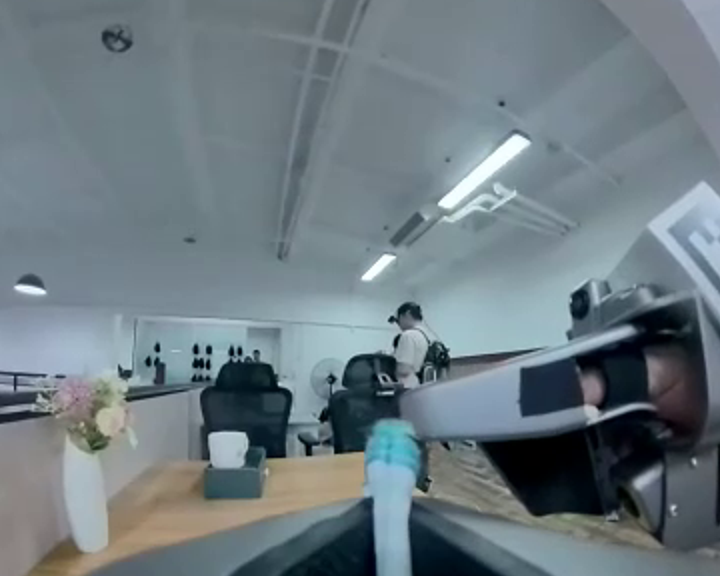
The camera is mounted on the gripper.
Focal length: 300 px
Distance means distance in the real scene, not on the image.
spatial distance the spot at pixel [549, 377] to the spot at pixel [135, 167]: 4.6 metres
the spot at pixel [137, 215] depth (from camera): 4.3 metres
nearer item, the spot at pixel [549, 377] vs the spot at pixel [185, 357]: the spot at pixel [549, 377]
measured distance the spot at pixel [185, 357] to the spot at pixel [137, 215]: 2.5 metres
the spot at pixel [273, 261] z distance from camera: 5.6 metres
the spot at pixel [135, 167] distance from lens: 3.3 metres
